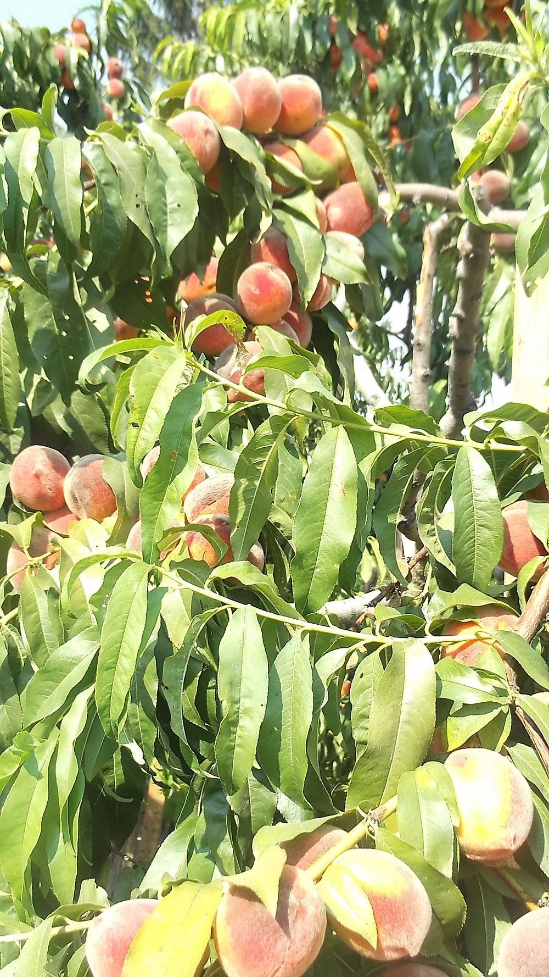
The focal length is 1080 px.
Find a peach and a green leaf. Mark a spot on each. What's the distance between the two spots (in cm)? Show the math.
Peach: pixel (489, 805), depth ≈ 64.2 cm
Green leaf: pixel (239, 698), depth ≈ 67.4 cm
Gap across the image ≈ 16.0 cm
Depth gap = 67.4 - 64.2 = 3.2 cm
Straight-line distance = sqrt(gap across the image^2 + depth gap^2) = sqrt(16.0^2 + 3.2^2) = 16.3 cm
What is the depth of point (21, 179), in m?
0.957
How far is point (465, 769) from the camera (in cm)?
66.6
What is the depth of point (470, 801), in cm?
64.9
